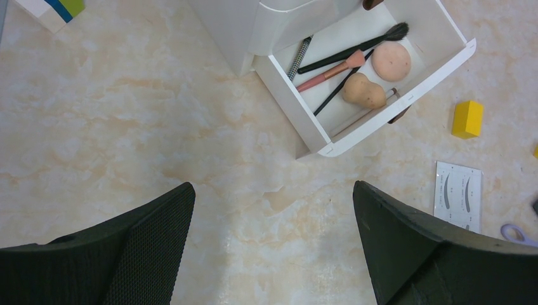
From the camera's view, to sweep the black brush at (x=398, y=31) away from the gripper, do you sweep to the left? no
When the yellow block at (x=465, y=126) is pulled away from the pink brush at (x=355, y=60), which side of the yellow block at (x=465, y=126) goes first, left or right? right
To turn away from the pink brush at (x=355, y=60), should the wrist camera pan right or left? left
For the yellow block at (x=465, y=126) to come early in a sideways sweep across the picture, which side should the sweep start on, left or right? right
